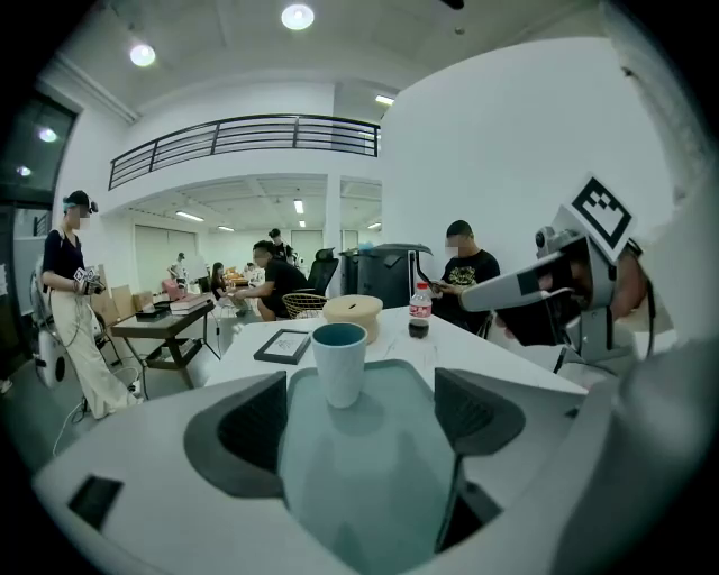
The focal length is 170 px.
the cup at [339, 362] grip opening = 0.063 m
the cup at [339, 362] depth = 0.205 m
